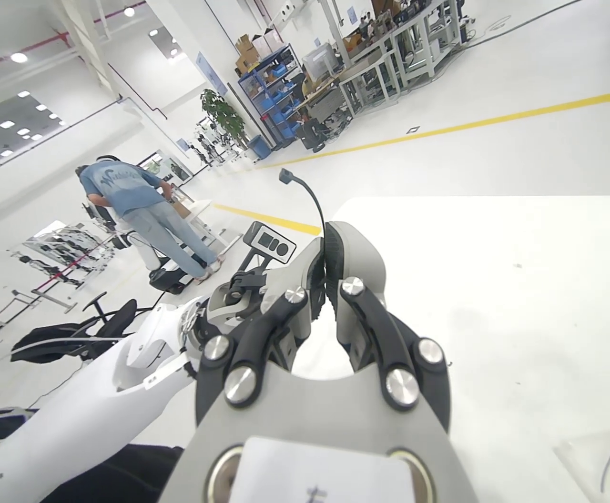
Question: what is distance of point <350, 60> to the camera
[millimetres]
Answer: 3720 mm

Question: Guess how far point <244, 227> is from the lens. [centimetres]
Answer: 310.9 cm

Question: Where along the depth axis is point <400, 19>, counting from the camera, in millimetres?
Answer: 3083 mm

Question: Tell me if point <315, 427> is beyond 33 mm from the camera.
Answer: yes

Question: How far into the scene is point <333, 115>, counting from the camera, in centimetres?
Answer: 417.3 cm

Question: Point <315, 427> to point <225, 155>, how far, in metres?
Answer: 7.271 m

